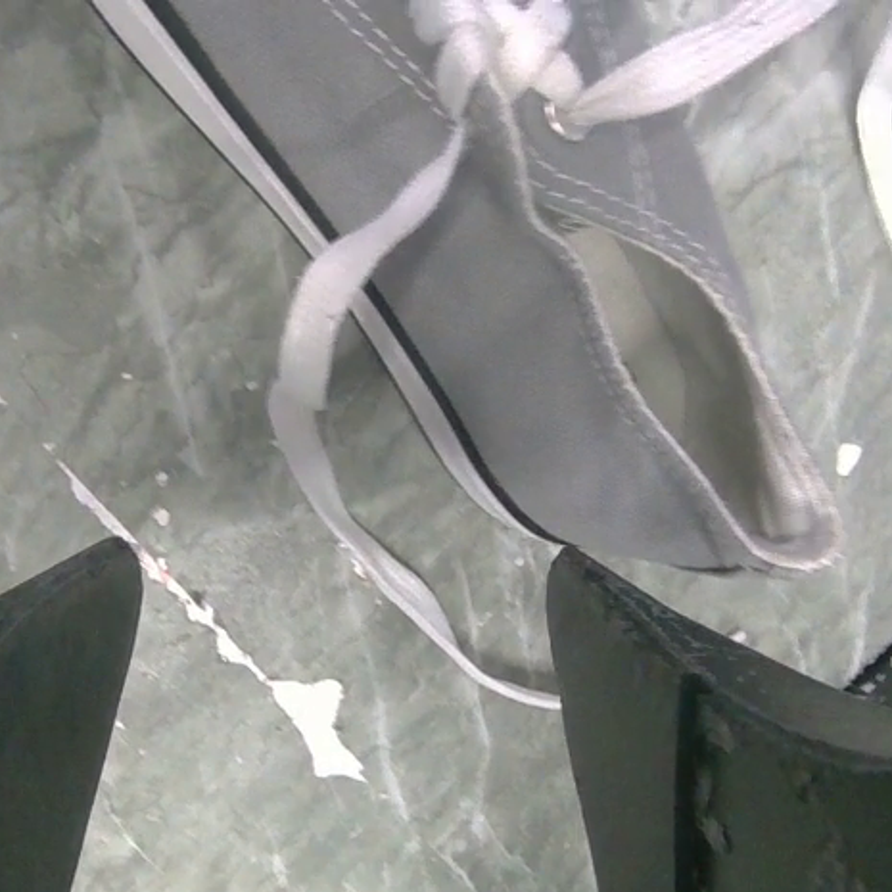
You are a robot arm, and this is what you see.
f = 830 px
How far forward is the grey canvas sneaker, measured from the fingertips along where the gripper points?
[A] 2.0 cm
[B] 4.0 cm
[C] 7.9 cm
[B] 4.0 cm
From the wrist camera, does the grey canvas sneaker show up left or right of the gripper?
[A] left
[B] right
[B] right
